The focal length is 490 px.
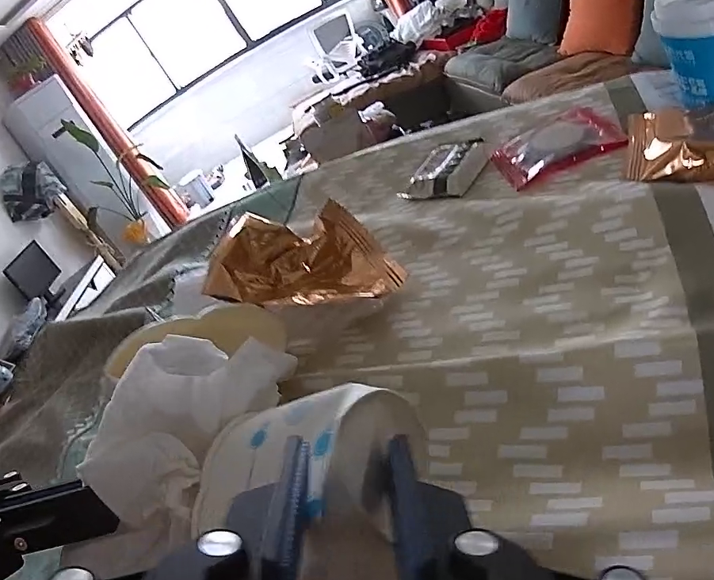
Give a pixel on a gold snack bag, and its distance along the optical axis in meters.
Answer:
[707, 144], 0.188 meters

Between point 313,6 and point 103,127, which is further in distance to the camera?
point 313,6

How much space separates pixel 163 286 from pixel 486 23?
2.302 meters

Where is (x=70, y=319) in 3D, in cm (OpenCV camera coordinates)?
(-28.7, 2.5, 42.8)

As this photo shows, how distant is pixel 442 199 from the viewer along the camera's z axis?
292mm

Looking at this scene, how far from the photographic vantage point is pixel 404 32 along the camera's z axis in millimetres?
2687

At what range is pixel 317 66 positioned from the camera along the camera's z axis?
3.931 meters

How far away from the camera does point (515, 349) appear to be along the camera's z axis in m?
0.174

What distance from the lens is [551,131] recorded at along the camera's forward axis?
285 millimetres

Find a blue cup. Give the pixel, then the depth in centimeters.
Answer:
(701, 51), 19.8 centimeters

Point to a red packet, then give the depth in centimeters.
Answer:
[559,144], 27.2 centimeters

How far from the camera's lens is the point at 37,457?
0.295 metres

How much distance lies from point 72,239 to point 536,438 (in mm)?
3600

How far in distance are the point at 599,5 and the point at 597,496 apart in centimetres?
173.5

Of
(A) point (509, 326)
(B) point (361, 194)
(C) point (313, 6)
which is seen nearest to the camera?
(A) point (509, 326)

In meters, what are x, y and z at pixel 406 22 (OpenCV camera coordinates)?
(0.324, -1.716, 2.769)

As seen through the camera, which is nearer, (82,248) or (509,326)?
(509,326)

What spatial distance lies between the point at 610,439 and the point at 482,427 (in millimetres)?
44

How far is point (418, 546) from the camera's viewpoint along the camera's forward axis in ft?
0.249

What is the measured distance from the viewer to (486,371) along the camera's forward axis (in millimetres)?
167

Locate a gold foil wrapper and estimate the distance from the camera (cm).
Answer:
(305, 264), 25.3 cm

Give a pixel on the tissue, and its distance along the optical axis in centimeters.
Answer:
[144, 463], 14.6 centimeters
